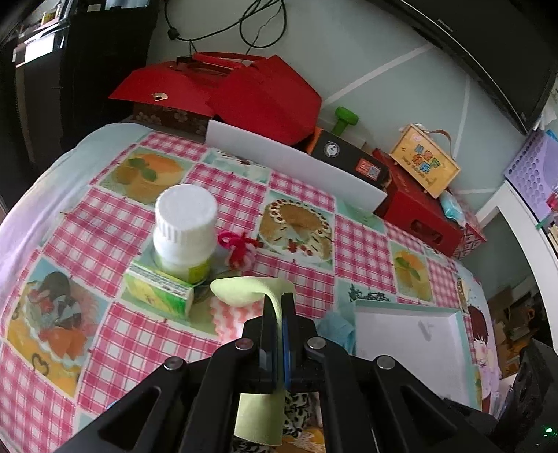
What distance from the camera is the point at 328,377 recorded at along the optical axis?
57 mm

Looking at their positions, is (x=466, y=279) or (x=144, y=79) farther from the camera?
(x=466, y=279)

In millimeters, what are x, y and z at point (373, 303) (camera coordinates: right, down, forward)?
(119, 94, 252)

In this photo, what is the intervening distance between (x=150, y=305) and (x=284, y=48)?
0.69m

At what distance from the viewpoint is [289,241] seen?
307 millimetres

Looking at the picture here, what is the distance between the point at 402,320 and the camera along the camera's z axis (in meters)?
0.28

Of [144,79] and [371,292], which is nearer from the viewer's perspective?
[371,292]

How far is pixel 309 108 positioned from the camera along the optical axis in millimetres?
462

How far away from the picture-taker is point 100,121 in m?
0.43

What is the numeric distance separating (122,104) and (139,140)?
0.30m

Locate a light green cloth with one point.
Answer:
(247, 288)

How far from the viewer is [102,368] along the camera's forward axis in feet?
0.41

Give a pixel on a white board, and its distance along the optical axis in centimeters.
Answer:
(294, 165), 43.5 centimeters

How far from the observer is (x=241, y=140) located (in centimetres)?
41.8

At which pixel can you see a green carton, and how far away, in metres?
(160, 290), 0.162 metres

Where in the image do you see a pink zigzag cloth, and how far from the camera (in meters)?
[229,316], 0.205 meters

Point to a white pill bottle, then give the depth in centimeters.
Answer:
(185,227), 14.7 centimeters

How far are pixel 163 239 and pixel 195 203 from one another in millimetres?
37

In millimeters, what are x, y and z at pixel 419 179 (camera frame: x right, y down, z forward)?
(416, -145, 565)

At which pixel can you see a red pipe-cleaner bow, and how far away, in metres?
(239, 249), 0.246 metres

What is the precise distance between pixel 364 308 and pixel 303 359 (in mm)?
217

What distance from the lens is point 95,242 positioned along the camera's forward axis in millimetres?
195

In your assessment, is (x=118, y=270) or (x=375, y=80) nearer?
(x=118, y=270)
